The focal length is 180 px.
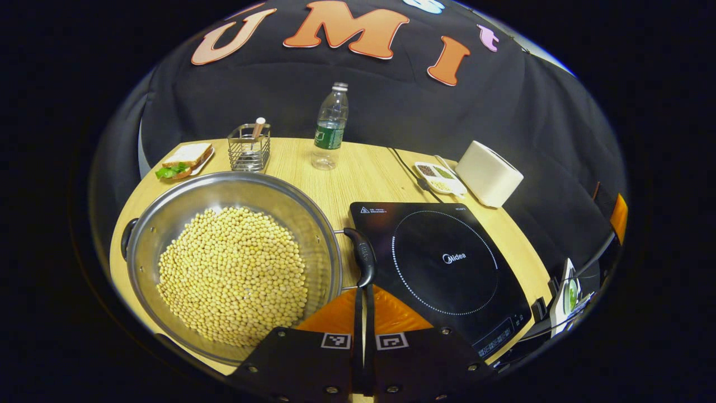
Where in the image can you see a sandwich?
[184,159]

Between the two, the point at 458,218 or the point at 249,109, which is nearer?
the point at 458,218

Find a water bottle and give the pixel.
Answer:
[331,126]

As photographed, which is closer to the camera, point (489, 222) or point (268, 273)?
point (268, 273)

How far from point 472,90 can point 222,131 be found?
1.04 meters

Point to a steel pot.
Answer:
[333, 246]

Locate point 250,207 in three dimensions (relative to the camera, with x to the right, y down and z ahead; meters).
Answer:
(-0.162, 0.007, 0.234)

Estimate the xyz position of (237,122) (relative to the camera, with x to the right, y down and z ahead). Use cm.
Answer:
(-42.7, -32.6, 45.9)

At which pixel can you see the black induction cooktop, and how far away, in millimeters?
[442,262], 198 millimeters

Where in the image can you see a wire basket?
(249, 147)

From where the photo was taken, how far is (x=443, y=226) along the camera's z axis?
253 mm

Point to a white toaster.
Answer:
(489, 173)

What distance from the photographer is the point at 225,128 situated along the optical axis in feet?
1.49

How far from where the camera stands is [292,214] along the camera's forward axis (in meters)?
0.22

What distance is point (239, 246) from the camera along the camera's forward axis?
0.19 meters

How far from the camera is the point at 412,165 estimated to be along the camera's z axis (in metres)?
0.52

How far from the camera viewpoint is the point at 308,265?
19.7 cm

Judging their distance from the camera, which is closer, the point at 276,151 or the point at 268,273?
the point at 268,273

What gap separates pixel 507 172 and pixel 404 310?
0.51 m

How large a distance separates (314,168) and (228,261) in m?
0.29

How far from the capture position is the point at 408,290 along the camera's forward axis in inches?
6.38

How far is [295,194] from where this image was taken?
8.59 inches
